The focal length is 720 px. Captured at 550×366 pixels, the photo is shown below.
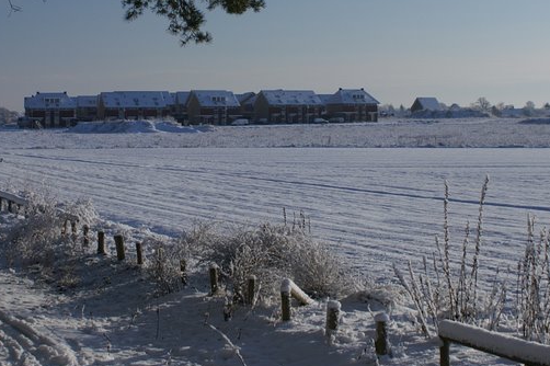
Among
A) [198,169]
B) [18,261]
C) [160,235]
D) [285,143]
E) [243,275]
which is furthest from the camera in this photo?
[285,143]

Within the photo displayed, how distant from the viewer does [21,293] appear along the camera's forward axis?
9973 mm

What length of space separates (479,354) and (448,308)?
2.84ft

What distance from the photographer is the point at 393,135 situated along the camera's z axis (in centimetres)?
7349

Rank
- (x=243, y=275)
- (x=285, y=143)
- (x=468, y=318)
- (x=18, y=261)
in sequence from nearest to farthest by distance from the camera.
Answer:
(x=468, y=318)
(x=243, y=275)
(x=18, y=261)
(x=285, y=143)

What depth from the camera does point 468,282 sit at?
7.81 m

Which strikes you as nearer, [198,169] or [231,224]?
[231,224]

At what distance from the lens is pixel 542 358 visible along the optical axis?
195 inches

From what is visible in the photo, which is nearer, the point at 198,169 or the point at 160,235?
the point at 160,235

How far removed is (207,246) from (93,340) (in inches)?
122

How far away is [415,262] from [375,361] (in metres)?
6.72

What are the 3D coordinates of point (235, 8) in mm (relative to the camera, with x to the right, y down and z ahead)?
(-495, -2155, 8696)

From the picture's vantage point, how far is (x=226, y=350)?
7.29m

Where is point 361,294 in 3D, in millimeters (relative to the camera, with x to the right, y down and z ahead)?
(1014, 1312, 8777)

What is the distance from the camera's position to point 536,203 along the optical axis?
2247 centimetres

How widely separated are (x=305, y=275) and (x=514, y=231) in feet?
30.3

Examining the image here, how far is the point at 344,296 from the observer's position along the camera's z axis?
29.1 feet

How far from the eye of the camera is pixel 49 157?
48882mm

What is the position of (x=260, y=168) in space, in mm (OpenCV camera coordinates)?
(-822, -821, 38616)

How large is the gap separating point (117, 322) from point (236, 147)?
53.2 metres

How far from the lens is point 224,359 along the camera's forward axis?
7147 millimetres

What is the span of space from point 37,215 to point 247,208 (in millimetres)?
8691

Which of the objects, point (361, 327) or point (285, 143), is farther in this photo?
point (285, 143)
